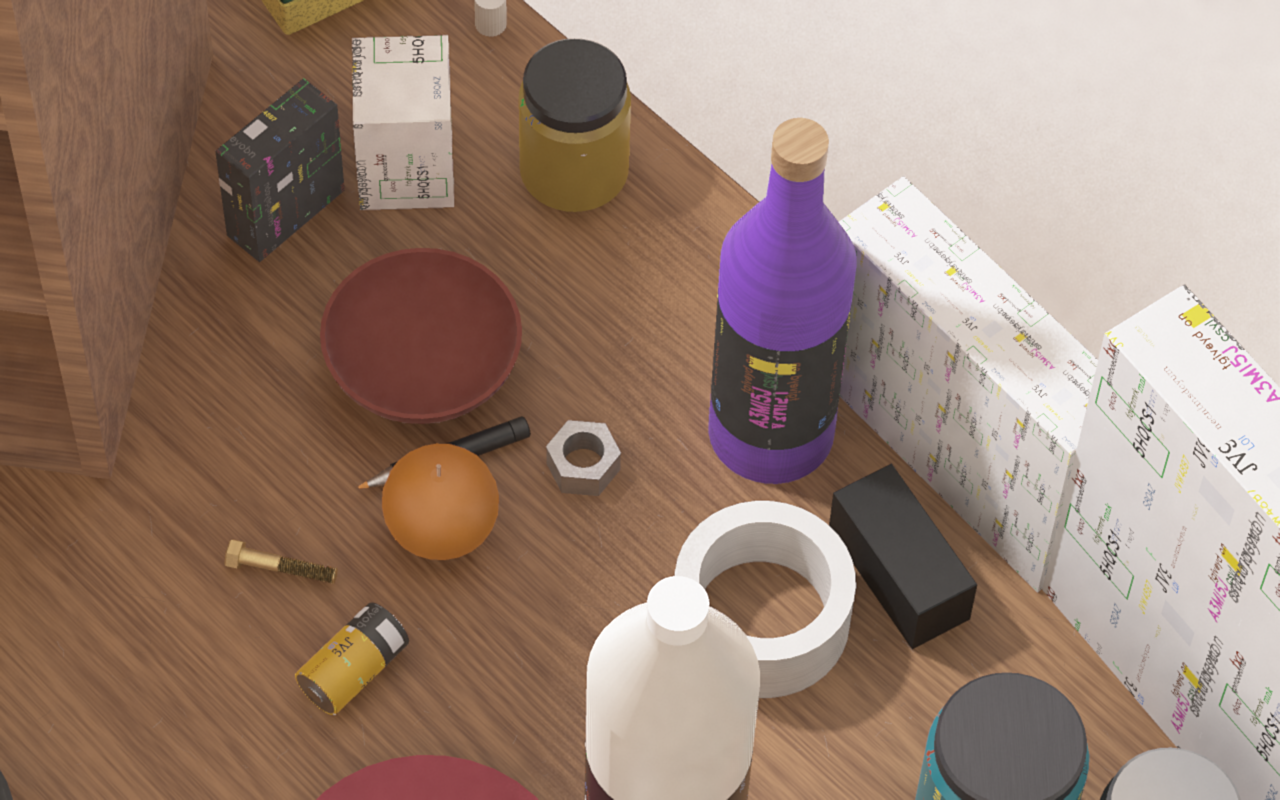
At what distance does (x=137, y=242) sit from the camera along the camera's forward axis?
216.4cm

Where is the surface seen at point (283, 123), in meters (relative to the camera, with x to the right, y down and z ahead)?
(-0.214, -0.166, 2.195)

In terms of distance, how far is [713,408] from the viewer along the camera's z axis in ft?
7.083

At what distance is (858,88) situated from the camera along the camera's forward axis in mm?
3140

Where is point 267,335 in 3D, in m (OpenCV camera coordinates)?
(-0.227, -0.039, 2.227)

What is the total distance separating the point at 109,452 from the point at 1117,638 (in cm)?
60.0

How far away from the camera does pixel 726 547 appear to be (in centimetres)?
212.5

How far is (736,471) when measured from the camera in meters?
2.181

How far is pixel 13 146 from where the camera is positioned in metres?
1.881

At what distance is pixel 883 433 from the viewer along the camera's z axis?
2.191m

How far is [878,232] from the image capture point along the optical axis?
2.079 m

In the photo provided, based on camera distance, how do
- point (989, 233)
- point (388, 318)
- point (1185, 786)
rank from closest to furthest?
point (1185, 786) < point (388, 318) < point (989, 233)

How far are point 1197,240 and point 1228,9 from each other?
247 millimetres

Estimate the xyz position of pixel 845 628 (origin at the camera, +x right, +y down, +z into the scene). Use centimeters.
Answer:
(11.8, 13.1, 209.5)

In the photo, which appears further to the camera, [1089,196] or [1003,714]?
[1089,196]

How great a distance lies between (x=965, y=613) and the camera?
212.3 centimetres

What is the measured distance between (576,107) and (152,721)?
446 mm

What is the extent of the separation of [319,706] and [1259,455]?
0.569 m

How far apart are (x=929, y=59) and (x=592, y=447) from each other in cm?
106.1

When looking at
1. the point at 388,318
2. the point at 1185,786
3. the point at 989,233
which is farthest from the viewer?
the point at 989,233

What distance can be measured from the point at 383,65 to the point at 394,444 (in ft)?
0.760

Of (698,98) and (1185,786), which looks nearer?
(1185,786)

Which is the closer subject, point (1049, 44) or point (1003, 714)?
point (1003, 714)
